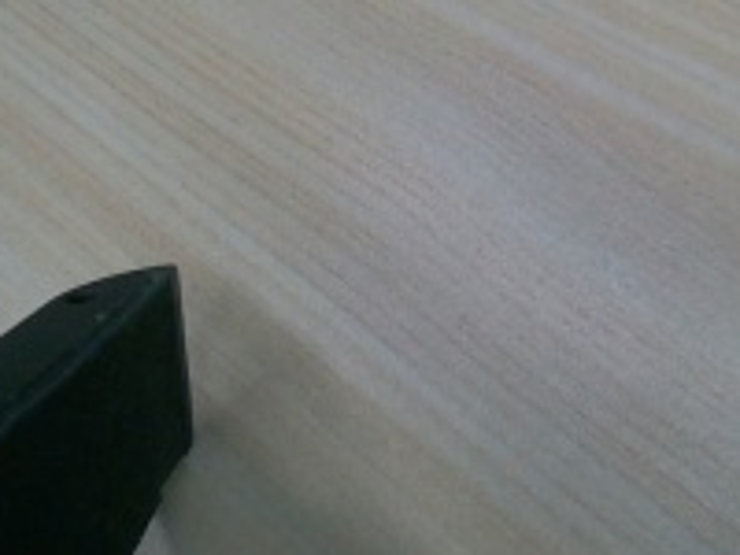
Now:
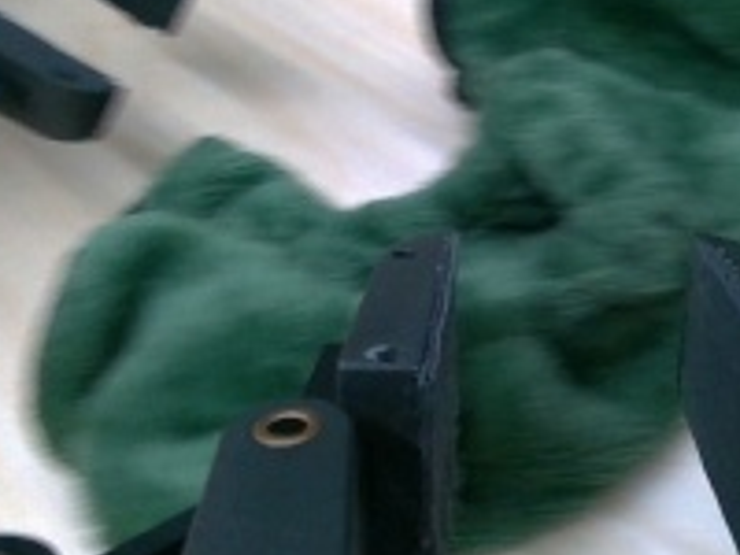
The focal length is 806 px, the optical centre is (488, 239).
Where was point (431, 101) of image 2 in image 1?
out of view
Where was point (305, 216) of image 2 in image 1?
out of view
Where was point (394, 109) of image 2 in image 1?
out of view
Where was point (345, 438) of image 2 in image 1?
on the gripper
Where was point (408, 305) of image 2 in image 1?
on the gripper
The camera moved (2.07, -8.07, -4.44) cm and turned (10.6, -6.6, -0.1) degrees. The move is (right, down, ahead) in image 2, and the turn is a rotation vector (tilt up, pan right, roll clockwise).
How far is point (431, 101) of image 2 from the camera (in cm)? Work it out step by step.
In image 1: out of view, so can't triangulate
Depth by eye: about 26.6 cm
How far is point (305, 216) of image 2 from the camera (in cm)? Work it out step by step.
In image 1: out of view, so can't triangulate
Depth by eye: about 20.0 cm
